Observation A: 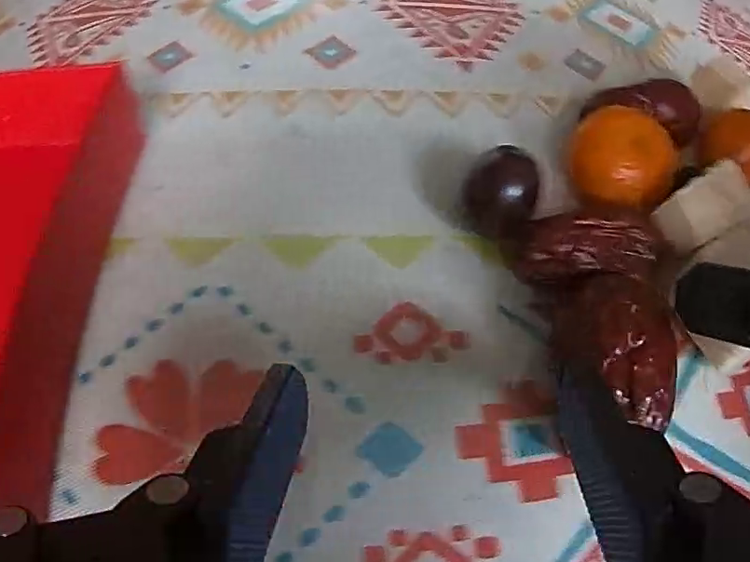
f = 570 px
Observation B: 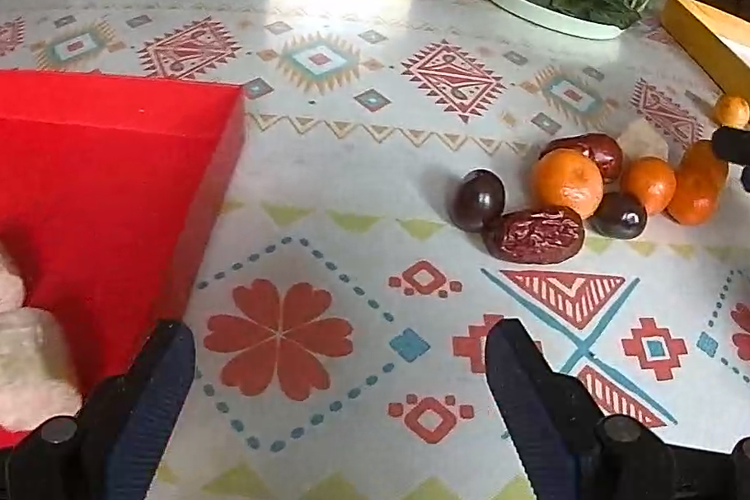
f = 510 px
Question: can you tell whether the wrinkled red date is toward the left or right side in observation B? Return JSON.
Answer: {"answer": "right"}

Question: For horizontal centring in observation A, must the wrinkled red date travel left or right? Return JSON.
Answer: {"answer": "left"}

